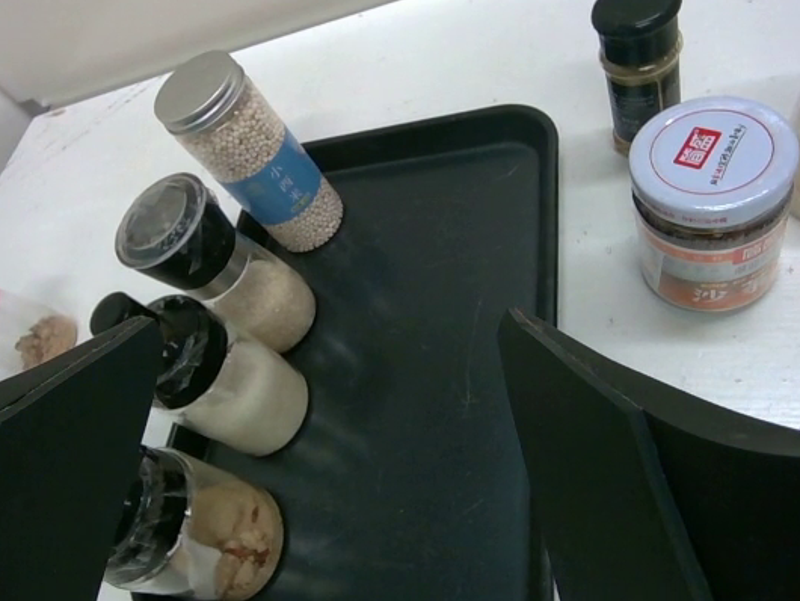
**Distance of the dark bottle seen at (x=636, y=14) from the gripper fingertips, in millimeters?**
I'd put it at 244mm.

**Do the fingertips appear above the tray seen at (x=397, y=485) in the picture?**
Yes.

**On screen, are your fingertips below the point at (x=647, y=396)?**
No.

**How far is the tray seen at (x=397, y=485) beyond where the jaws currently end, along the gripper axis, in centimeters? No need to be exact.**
The tray seen at (x=397, y=485) is 3cm ahead.

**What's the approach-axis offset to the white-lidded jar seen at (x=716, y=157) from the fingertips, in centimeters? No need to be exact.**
Approx. 10cm.

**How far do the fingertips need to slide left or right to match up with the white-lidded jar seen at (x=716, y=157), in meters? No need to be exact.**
It's 0.16m to the right.

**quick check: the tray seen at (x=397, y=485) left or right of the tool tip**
I'm going with right.

